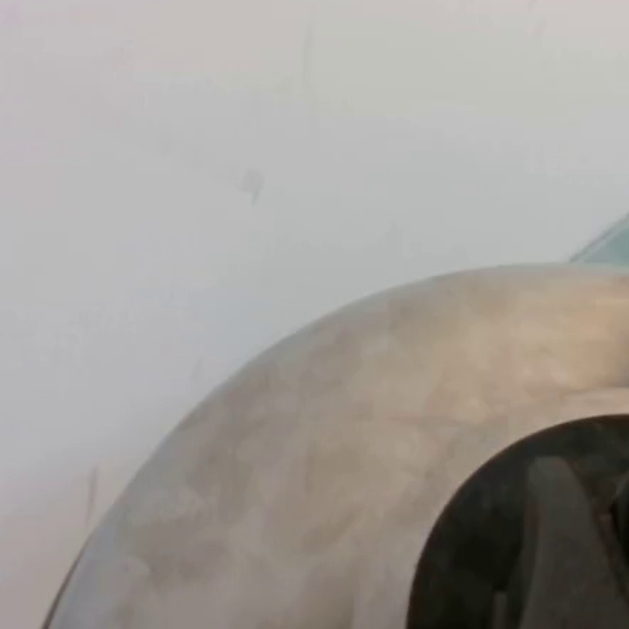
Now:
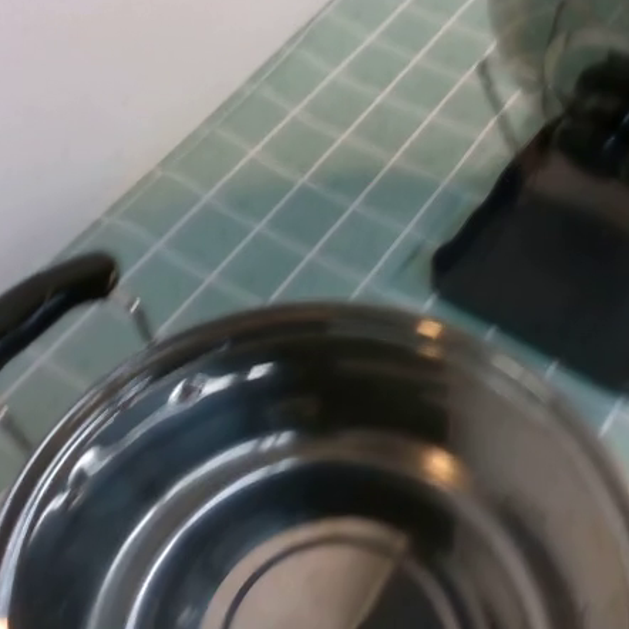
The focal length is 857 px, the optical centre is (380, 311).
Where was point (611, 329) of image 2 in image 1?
out of view
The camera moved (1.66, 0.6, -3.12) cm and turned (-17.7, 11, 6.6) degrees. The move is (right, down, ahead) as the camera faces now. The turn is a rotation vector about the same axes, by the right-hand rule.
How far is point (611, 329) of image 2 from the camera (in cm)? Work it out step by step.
In image 1: out of view, so can't triangulate
Estimated depth ≈ 50.6 cm
